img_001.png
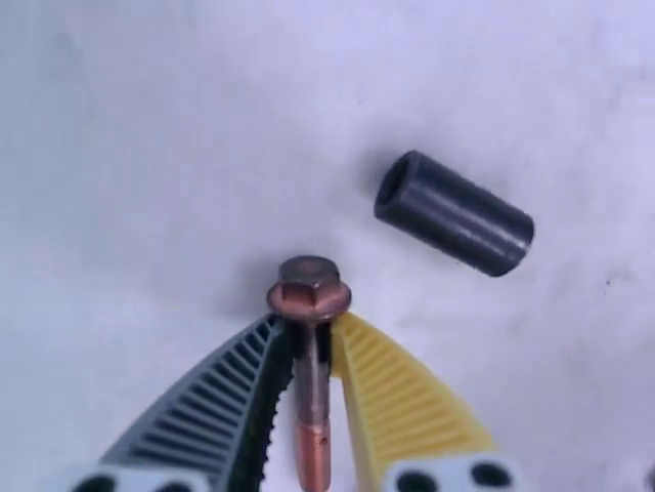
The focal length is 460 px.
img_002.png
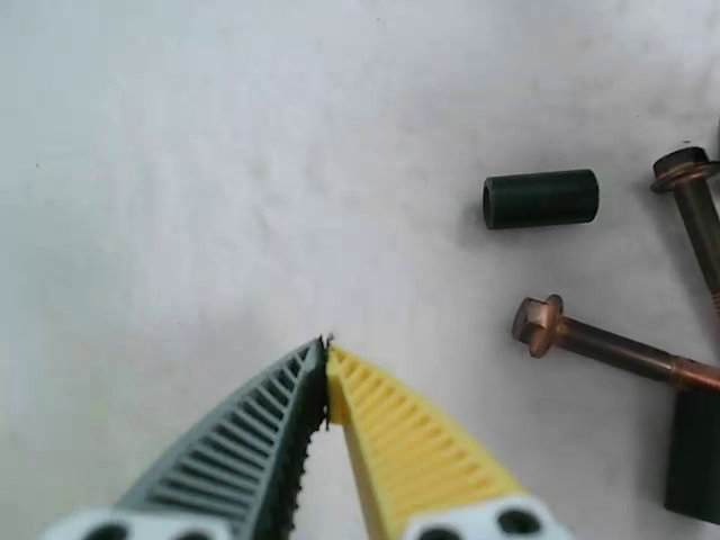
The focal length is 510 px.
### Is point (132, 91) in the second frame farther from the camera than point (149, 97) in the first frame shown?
yes

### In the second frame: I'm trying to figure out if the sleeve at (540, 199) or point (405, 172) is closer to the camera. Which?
the sleeve at (540, 199)

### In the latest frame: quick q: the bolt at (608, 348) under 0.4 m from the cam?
yes

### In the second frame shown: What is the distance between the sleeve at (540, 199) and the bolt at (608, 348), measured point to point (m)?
about 0.054 m

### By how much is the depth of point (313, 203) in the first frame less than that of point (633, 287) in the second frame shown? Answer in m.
0.058 m

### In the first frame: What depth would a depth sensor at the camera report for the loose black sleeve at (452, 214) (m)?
about 0.111 m

